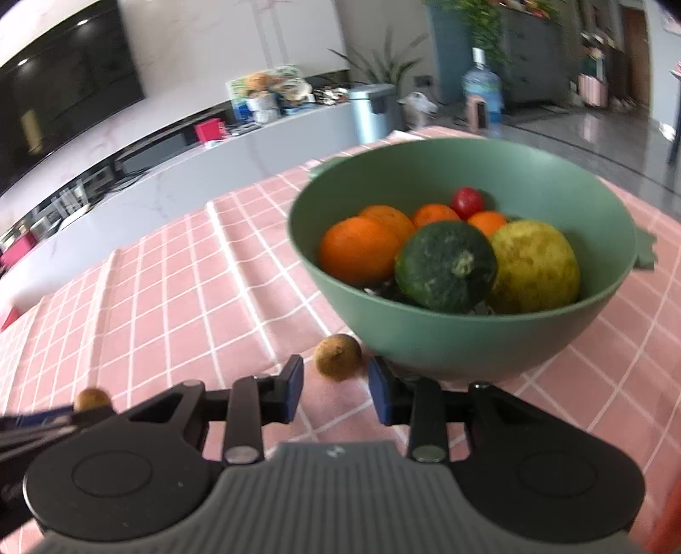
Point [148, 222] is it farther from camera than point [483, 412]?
Yes

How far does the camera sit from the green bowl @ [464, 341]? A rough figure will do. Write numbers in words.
Ten centimetres

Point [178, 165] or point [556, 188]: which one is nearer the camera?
Point [556, 188]

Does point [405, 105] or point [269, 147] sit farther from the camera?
Point [405, 105]

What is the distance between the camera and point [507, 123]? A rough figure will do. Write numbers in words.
One hundred eighty-five centimetres

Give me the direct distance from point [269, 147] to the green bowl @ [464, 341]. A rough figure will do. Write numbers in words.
One hundred sixty-four centimetres

